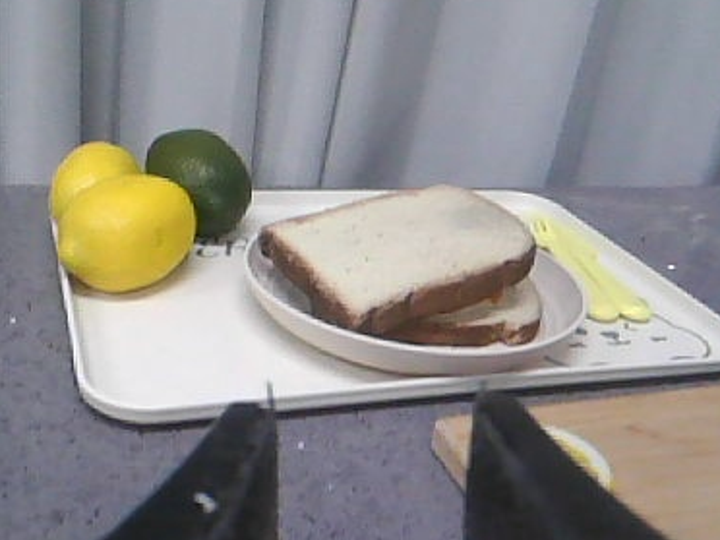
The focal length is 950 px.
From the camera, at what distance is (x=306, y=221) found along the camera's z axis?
55.4 centimetres

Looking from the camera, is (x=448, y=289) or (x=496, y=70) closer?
(x=448, y=289)

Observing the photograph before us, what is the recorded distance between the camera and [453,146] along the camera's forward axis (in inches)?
33.20

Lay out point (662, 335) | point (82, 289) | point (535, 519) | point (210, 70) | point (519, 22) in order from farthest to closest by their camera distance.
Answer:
point (519, 22)
point (210, 70)
point (662, 335)
point (82, 289)
point (535, 519)

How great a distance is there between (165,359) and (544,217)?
1.162 feet

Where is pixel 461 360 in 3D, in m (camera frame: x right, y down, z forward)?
(0.052, 0.046, 0.483)

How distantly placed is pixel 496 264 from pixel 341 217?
0.320 ft

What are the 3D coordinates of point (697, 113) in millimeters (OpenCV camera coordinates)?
(319, -148, 891)

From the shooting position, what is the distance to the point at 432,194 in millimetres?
586

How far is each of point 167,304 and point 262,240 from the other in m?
0.064

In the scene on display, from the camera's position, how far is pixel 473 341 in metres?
0.520

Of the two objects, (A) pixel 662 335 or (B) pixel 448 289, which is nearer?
(B) pixel 448 289

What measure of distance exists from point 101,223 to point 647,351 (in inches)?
12.67

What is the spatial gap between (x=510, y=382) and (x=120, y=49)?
39.4 centimetres

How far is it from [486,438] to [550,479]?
0.015 metres

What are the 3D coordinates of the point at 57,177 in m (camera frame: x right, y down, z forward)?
(-0.187, -0.058, 0.588)

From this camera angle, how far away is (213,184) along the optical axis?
0.593 metres

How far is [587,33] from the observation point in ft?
2.609

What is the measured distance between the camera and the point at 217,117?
70.3 cm

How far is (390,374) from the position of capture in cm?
50.0

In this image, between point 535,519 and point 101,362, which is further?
point 101,362

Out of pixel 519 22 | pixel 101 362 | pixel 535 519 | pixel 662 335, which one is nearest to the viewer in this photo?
pixel 535 519

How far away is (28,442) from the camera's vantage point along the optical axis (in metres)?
0.414
